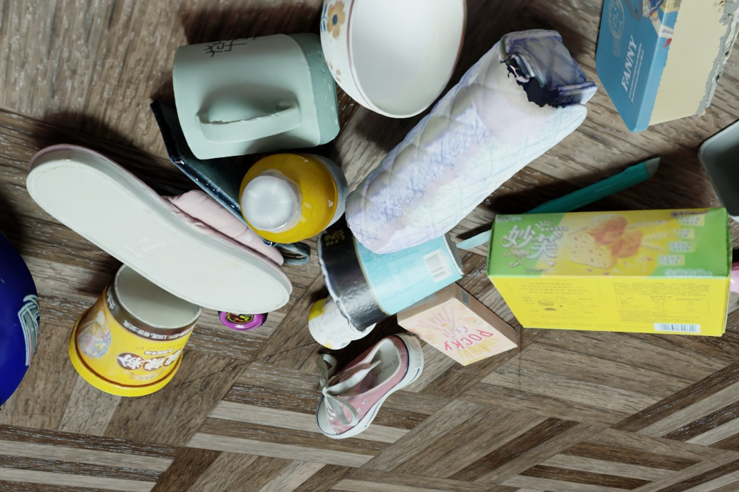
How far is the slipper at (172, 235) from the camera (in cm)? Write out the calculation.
Edges: (33, 156), (276, 310)
Actual span across the line of sight ~ 26.9 cm
Apparent span = sqrt((276 - 33)**2 + (310 - 156)**2) = 288 px
Focal length ~ 650 px
Distance = focal length * actual span / apparent span = 650 * 26.9 / 288 = 60.7 cm
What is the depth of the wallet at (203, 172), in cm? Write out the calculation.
Edges: (154, 101), (240, 219)
Actual span across the line of sight ~ 11.9 cm
Apparent span = sqrt((240 - 154)**2 + (219 - 101)**2) = 146 px
Distance = focal length * actual span / apparent span = 650 * 11.9 / 146 = 53.0 cm
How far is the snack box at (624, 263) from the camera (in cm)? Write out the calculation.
Edges: (487, 271), (731, 271)
Actual span across the line of sight ~ 24.2 cm
Apparent span = 731 - 487 = 244 px
Distance = focal length * actual span / apparent span = 650 * 24.2 / 244 = 64.5 cm
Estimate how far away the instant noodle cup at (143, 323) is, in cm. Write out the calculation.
Edges: (159, 287), (101, 390)
Actual span across the line of sight ~ 12.6 cm
Apparent span = sqrt((159 - 101)**2 + (390 - 287)**2) = 118 px
Distance = focal length * actual span / apparent span = 650 * 12.6 / 118 = 69.4 cm
